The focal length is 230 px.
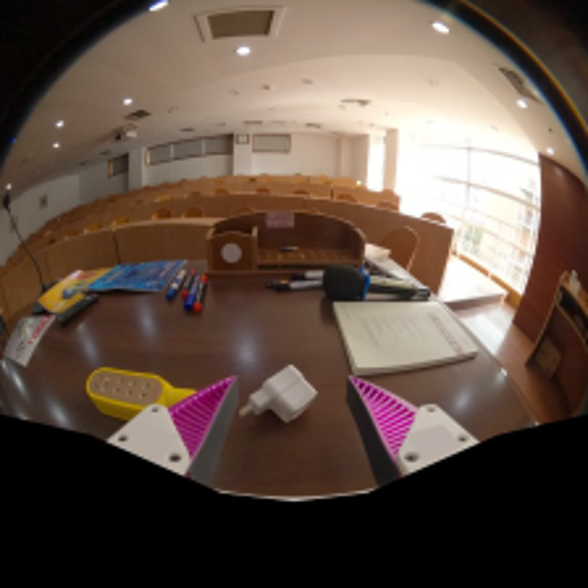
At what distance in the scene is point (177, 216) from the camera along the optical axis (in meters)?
3.133

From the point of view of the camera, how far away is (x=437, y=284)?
219.7 centimetres

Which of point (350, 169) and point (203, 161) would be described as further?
point (350, 169)

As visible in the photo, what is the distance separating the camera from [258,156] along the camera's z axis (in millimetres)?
5723

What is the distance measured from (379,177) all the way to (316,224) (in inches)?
237.88

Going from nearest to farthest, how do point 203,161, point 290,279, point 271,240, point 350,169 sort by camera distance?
point 290,279 < point 271,240 < point 203,161 < point 350,169

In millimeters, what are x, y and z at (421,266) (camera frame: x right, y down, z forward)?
(1381, -291, 2222)

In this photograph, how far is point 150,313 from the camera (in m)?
0.404

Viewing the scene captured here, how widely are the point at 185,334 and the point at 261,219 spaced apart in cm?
38.2

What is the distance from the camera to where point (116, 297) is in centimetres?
44.6

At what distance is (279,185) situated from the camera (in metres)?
3.641

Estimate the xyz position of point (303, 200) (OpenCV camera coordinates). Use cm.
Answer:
(10.4, -109.3, 257.0)

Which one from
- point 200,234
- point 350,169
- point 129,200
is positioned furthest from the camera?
point 350,169

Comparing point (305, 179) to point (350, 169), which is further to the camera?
point (350, 169)

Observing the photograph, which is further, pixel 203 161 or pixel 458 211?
pixel 203 161

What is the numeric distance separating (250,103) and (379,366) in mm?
4190

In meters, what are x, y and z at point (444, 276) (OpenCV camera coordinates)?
(1.690, -0.182, 2.175)

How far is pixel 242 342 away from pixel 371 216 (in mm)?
2305

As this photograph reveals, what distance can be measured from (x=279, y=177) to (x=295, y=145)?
6.644 ft

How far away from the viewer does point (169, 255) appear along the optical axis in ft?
6.830

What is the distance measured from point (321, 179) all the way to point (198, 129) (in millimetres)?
3355

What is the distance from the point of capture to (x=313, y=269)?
1.919 feet

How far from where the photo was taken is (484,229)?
3.058m
